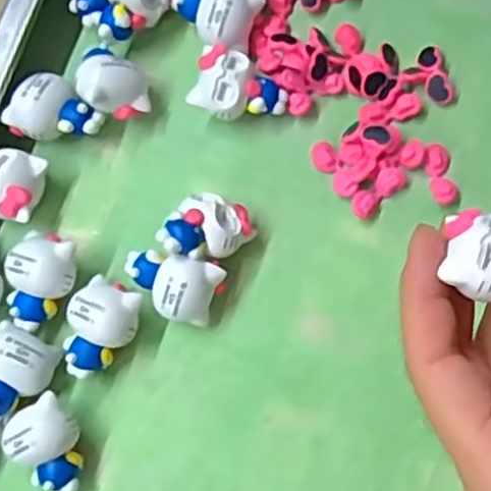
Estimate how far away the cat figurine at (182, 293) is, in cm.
26.2
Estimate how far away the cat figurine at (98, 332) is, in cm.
26.0
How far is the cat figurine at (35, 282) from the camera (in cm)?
26.3
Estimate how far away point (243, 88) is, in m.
0.266
